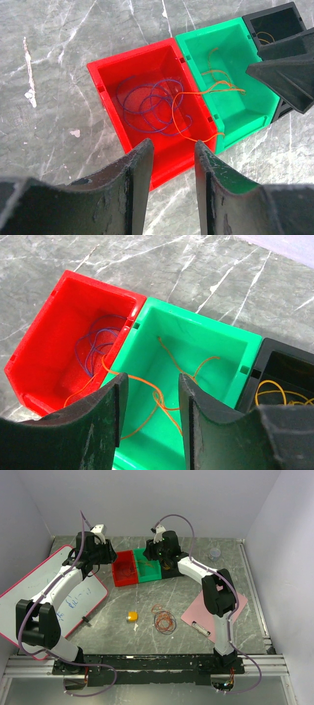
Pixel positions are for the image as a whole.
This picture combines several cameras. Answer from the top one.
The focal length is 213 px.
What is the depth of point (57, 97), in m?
0.305
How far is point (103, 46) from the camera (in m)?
0.336
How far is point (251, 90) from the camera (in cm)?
36.1
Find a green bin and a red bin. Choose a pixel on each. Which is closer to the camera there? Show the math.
Green bin: at (261, 95), depth ≈ 34.6 cm
Red bin: at (136, 53), depth ≈ 26.8 cm
Comparison: 26.8 < 34.6
Answer: red bin
